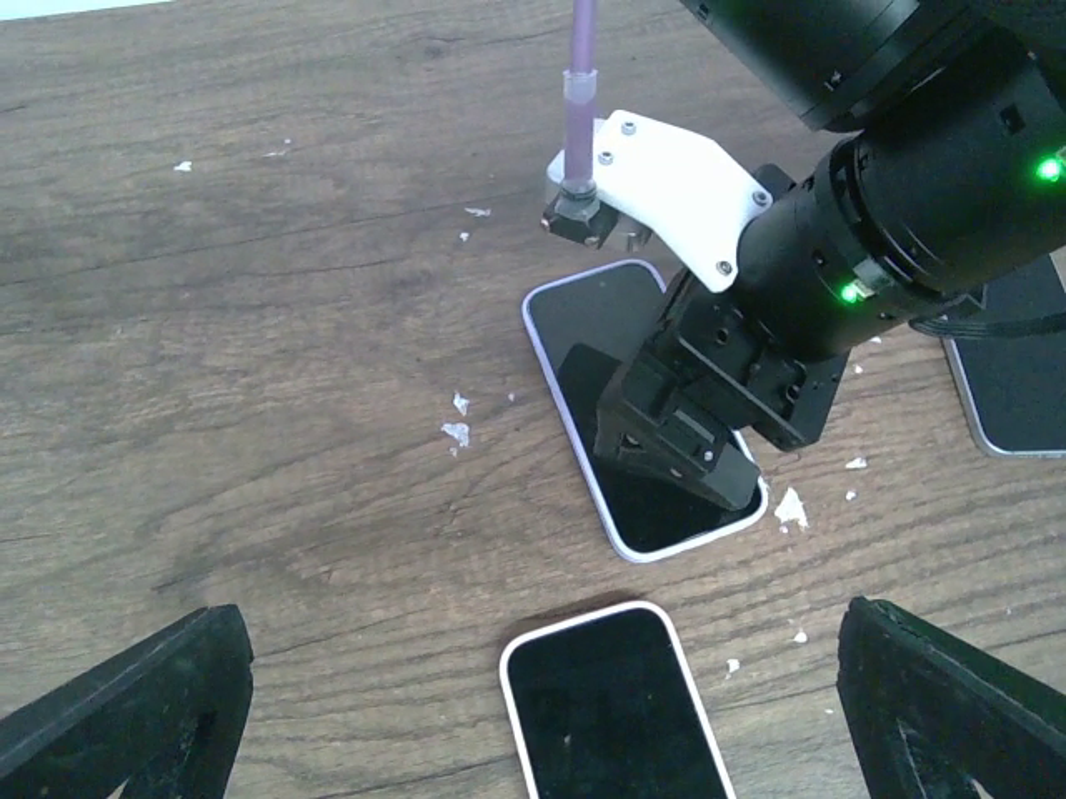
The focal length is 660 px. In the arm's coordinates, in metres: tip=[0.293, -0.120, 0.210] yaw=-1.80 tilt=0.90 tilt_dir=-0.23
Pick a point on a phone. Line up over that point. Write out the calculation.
Phone: at (605, 708)
Going straight down, the gripper lands at: (541, 701)
Error right in the picture ≈ 0.026 m
Error up in the picture ≈ -0.002 m
Picture right, in the arm's axes = (cos(yaw), sin(yaw)) = (cos(-1.80), sin(-1.80)) = (-0.227, -0.974)
Picture up, in the arm's axes = (-sin(yaw), cos(yaw)) = (0.974, -0.227)
Move = error right * picture right + error up * picture up = 0.026 * (-0.227, -0.974) + (-0.002) * (0.974, -0.227) = (-0.008, -0.025) m
Goal = tip + move = (0.293, -0.120) + (-0.008, -0.025) = (0.285, -0.145) m
Length of the move = sqrt((-0.008)^2 + (-0.025)^2) = 0.026 m
Lined up already (within 0.02 m)? 0.026 >= 0.02, so no
